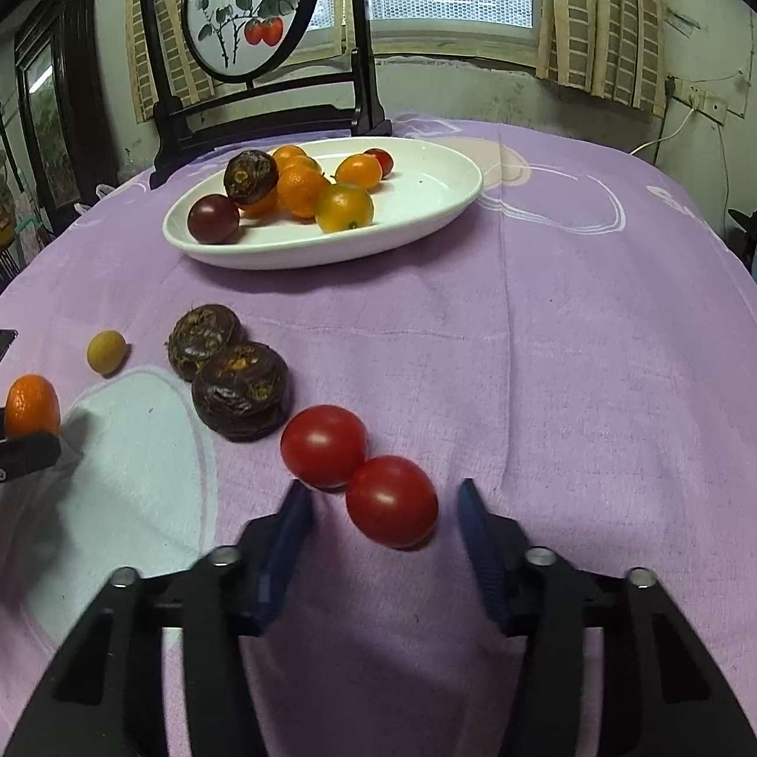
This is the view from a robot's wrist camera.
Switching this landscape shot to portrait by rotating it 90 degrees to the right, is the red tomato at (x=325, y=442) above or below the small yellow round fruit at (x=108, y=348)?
below

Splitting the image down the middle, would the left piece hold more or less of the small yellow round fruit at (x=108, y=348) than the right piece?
more

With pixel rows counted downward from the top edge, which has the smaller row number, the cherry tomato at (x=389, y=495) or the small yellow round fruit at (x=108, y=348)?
the small yellow round fruit

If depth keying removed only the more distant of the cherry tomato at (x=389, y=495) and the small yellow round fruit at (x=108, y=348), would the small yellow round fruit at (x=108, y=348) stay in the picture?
no

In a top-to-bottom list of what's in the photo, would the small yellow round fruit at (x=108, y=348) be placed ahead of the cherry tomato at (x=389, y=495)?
yes

